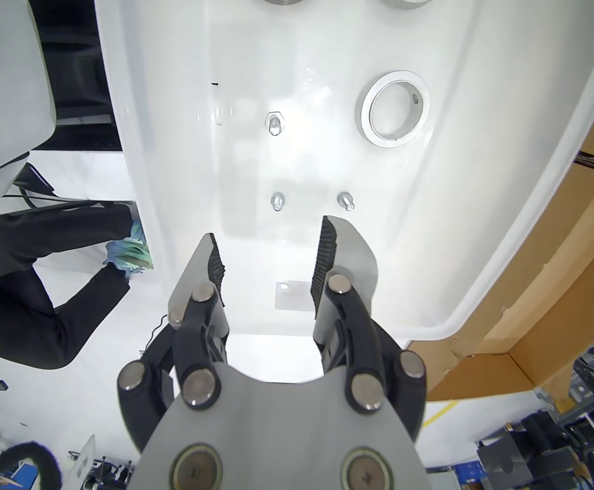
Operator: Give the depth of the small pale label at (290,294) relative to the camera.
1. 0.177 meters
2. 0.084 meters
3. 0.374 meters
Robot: 1
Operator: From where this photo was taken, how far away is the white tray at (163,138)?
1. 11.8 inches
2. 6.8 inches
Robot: 2
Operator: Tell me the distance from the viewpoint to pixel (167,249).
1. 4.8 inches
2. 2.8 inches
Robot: 1
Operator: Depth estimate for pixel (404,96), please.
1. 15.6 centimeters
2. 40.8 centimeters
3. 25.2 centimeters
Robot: 1
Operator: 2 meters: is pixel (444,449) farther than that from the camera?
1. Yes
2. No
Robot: 1
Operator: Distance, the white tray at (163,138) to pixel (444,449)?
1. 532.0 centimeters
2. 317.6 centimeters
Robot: 1
